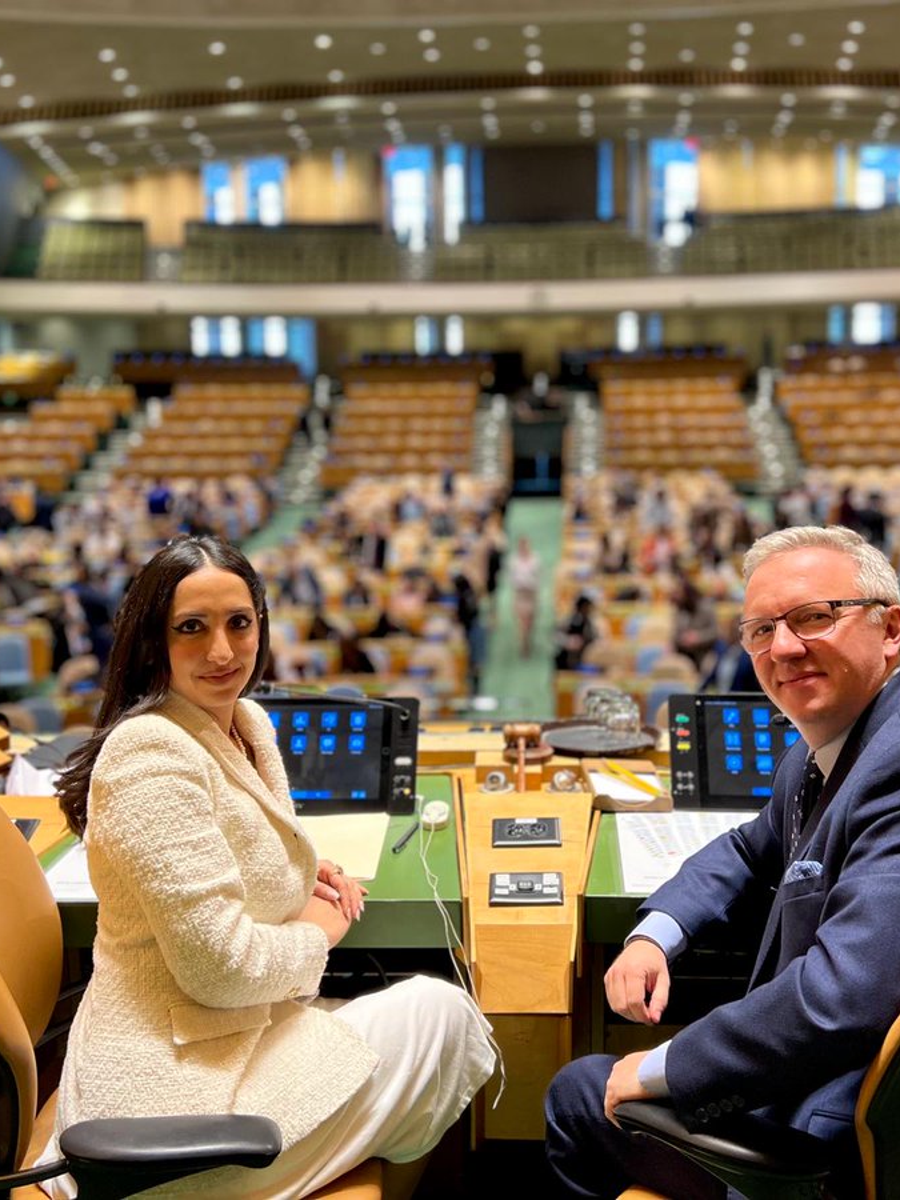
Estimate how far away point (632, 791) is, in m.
2.879
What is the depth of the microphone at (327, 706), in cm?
287.5
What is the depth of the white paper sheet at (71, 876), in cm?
231.1
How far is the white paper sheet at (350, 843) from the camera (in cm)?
253.3
